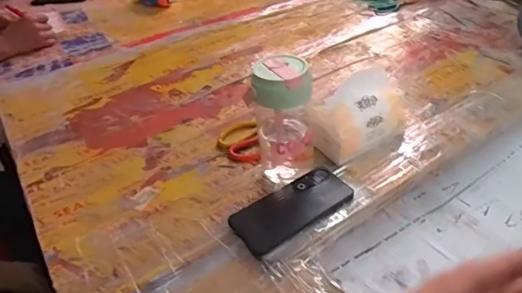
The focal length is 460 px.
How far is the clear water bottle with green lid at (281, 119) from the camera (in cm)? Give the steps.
Opposite edges: (280, 53), (282, 186)
Actual size across the view: about 19.1 cm
Size in the image = sqrt((282 - 280)^2 + (186 - 53)^2) = 133 px
Depth = focal length * actual size / size in the image = 460 * 19.1 / 133 = 66.1 cm
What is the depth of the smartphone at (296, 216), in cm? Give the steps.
Opposite edges: (241, 240), (339, 178)
Actual size across the view: about 16.1 cm
Size in the image = sqrt((339 - 241)^2 + (240 - 178)^2) = 116 px
Depth = focal length * actual size / size in the image = 460 * 16.1 / 116 = 63.8 cm
